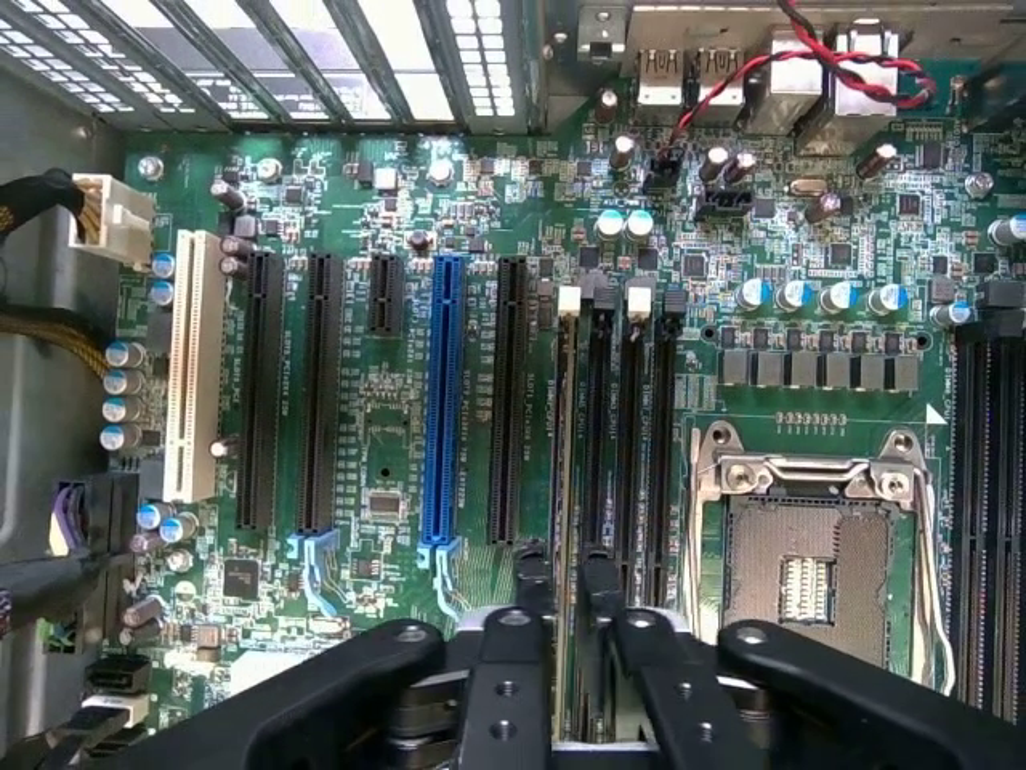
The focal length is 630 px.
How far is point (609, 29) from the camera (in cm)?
17.6
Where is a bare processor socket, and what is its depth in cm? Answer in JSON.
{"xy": [805, 571], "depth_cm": 19.5}
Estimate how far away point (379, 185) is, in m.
0.208
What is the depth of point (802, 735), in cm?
9.2
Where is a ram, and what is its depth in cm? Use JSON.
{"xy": [565, 432], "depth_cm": 20.1}
